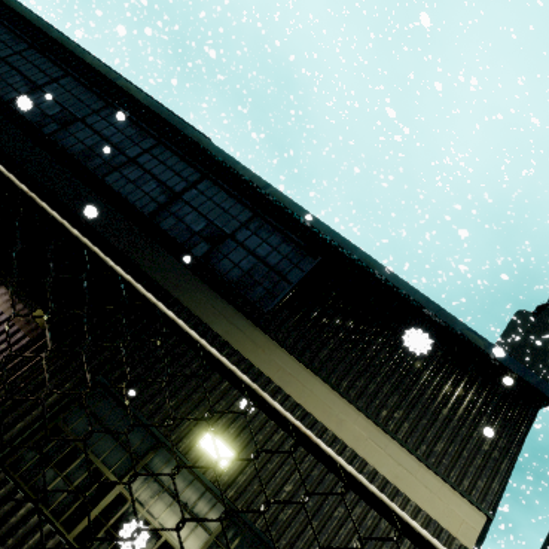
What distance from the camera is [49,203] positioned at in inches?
308

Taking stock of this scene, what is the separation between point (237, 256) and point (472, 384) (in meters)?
4.14

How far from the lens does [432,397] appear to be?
680cm

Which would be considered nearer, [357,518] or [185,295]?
[357,518]

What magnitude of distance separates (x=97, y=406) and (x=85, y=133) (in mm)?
5303

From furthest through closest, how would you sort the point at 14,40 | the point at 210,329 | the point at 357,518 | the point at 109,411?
the point at 14,40 → the point at 210,329 → the point at 109,411 → the point at 357,518

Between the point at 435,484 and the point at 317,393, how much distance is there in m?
1.89

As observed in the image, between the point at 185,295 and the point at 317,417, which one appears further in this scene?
the point at 185,295

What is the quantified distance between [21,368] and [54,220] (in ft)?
18.8

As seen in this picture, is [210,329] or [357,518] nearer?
[357,518]

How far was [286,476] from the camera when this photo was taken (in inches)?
235

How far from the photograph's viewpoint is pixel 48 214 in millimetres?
1418

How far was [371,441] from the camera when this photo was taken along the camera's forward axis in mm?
6350

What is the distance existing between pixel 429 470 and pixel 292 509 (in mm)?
1899

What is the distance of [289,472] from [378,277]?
3.41m

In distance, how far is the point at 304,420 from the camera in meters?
6.39

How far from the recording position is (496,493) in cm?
618

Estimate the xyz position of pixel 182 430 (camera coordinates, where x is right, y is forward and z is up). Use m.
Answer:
(-1.18, 6.12, -2.01)

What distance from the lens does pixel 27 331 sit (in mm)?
7968

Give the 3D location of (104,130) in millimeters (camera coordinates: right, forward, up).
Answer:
(-3216, 9124, 2731)

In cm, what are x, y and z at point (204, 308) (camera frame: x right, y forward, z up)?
(-104, 713, -52)

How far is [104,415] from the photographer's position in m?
6.24

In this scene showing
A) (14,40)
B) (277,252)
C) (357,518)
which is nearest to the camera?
(357,518)
